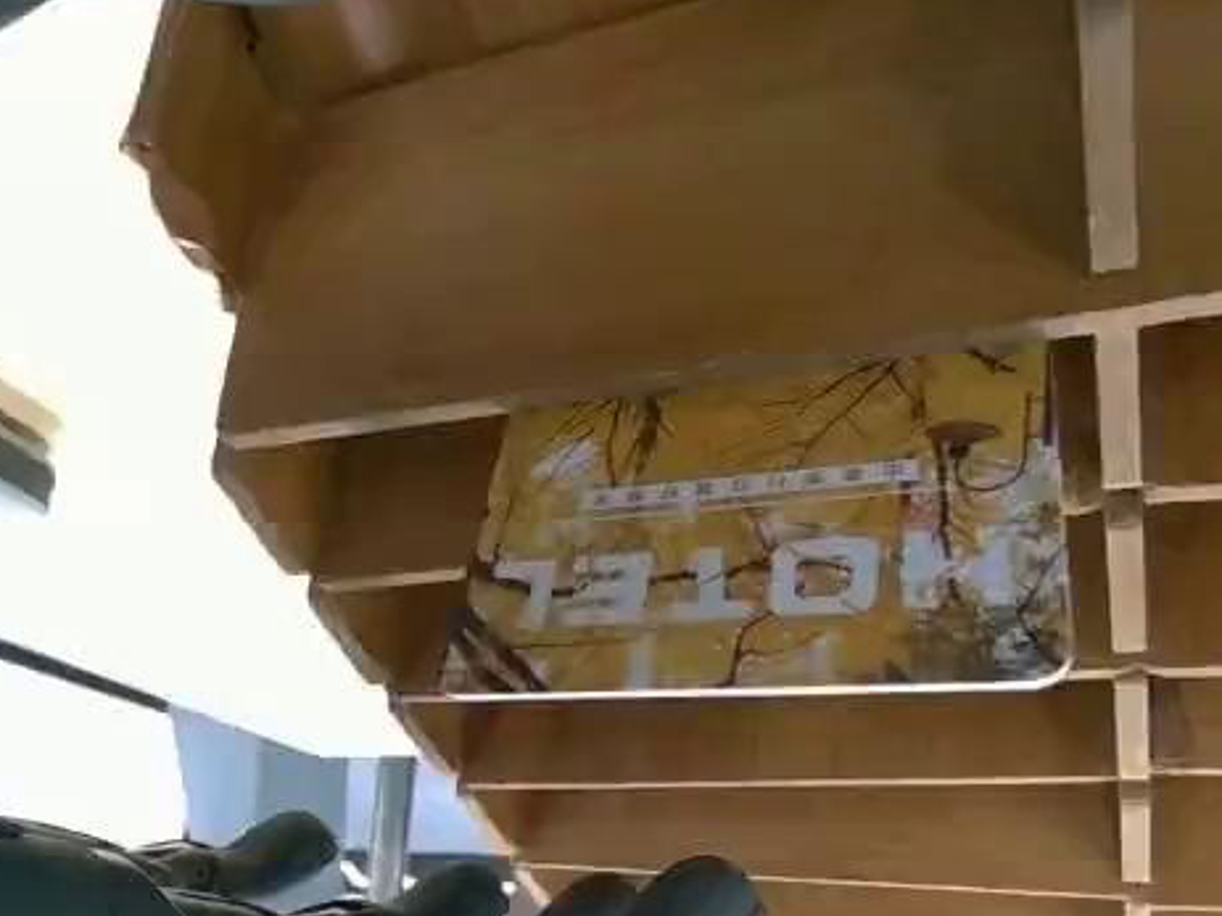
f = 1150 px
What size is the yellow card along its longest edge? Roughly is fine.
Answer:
Around 5 centimetres
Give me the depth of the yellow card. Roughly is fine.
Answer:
Around 10 centimetres
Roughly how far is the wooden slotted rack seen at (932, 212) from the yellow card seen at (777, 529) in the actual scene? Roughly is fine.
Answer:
Around 3 centimetres
